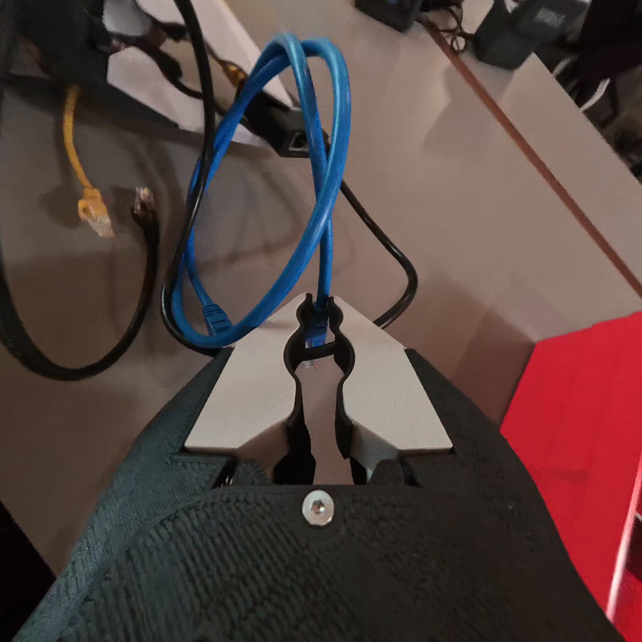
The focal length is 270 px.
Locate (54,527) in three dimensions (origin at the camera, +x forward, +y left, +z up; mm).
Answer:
(154, 153, -118)

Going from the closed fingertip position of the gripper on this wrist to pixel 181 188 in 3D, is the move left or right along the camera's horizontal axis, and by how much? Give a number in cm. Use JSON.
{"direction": "left", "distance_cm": 11.4}

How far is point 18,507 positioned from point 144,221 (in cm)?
19.0

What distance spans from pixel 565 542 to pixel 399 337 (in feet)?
0.509

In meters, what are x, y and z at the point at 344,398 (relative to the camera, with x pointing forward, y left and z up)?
(0.077, -0.007, -0.022)

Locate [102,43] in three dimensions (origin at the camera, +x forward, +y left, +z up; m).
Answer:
(0.153, 0.125, 0.158)

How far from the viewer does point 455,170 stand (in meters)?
0.309

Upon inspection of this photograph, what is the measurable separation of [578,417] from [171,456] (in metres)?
0.252

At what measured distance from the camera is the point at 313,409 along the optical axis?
0.207m

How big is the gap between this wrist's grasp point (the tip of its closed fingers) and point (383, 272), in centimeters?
11.9

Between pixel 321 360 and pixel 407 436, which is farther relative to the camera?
pixel 321 360

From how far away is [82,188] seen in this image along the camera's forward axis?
0.656ft

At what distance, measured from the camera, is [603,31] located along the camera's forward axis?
1.159 metres

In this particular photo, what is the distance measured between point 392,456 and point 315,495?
0.021m

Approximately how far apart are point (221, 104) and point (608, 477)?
396 mm

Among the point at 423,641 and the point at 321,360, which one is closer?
the point at 423,641

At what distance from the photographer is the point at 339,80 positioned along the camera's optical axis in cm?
9.8

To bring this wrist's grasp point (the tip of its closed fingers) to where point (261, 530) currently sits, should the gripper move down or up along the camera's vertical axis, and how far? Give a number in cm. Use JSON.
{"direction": "down", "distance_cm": 5.0}

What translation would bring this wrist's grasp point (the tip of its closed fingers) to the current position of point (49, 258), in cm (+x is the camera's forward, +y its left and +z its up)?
(3.1, 18.6, 2.9)

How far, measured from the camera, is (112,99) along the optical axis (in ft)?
0.554

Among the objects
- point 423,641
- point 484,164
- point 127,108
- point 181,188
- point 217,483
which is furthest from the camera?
point 484,164

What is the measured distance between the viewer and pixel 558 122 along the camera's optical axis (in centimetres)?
38.5

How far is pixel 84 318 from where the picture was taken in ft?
0.597

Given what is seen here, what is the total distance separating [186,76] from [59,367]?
0.875 ft

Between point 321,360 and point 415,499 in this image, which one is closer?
point 415,499

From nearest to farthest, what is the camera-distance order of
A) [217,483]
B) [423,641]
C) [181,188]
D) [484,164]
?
[423,641]
[217,483]
[181,188]
[484,164]

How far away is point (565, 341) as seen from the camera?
0.247 m
